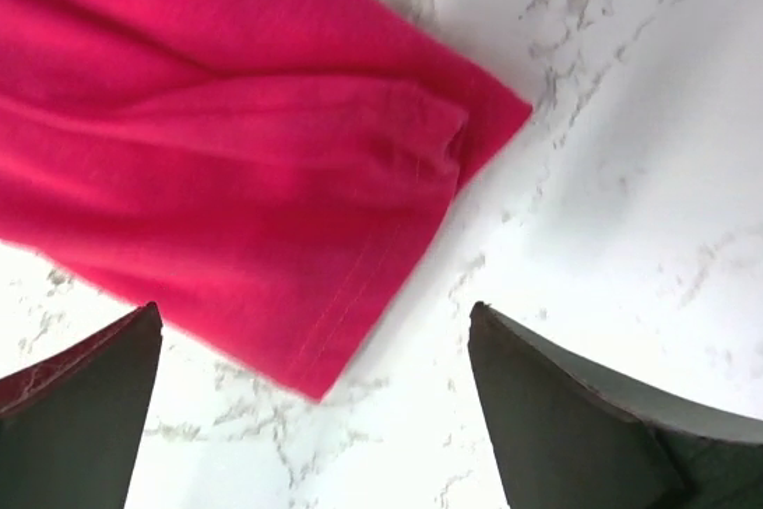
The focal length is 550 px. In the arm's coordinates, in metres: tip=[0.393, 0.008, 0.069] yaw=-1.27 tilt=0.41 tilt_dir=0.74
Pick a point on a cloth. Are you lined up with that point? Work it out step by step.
Cloth: pixel (147, 97)
Spot straight below the gripper: (337, 248)
Gap right in the picture ≈ -0.059 m
Gap up in the picture ≈ 0.050 m
Picture right, in the arm's axes = (cos(yaw), sin(yaw)) = (cos(-1.27), sin(-1.27)) = (0.296, -0.955)
Picture up, in the arm's axes = (-sin(yaw), cos(yaw)) = (0.955, 0.296)
Move = gap right × picture right + gap up × picture up = -0.059 × (0.296, -0.955) + 0.050 × (0.955, 0.296) = (0.030, 0.071) m
Target = tip + move = (0.393, 0.008) + (0.030, 0.071) = (0.423, 0.079) m
Distance to move = √(0.030² + 0.071²) = 0.077 m
Lined up (within 0.02 m)? 0.077 ≥ 0.02, so no
